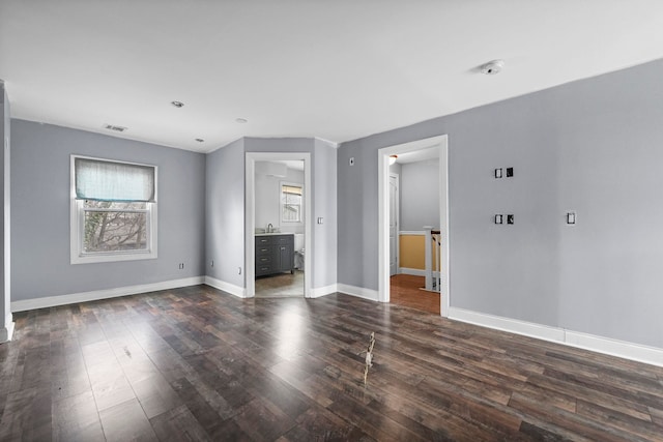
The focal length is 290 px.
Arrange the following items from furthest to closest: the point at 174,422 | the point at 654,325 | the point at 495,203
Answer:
the point at 495,203
the point at 654,325
the point at 174,422

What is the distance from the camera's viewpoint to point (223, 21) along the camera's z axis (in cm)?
196

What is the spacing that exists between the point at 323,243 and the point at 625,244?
3473 mm

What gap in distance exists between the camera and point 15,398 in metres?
1.99

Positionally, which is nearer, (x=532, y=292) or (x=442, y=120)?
(x=532, y=292)

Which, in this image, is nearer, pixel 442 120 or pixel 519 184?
pixel 519 184

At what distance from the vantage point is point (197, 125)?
4113mm

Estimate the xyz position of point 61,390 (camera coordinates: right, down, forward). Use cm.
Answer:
(-190, 120, 207)

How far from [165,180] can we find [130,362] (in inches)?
140

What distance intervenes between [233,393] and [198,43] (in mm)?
2538

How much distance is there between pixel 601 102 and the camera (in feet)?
8.78

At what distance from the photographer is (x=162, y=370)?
236 cm

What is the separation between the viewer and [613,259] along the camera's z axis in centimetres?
261

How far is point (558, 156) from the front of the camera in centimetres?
288

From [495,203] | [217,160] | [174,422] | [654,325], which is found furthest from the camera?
[217,160]

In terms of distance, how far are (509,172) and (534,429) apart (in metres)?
2.39

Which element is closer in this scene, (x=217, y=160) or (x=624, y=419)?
(x=624, y=419)

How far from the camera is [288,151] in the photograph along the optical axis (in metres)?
4.65

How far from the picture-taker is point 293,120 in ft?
12.8

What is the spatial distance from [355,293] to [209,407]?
120 inches

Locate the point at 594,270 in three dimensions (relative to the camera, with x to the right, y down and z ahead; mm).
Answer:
(2409, 456, 2699)

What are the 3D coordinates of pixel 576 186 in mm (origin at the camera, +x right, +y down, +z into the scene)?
(2319, -324, 2785)

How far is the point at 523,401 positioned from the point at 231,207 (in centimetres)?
444
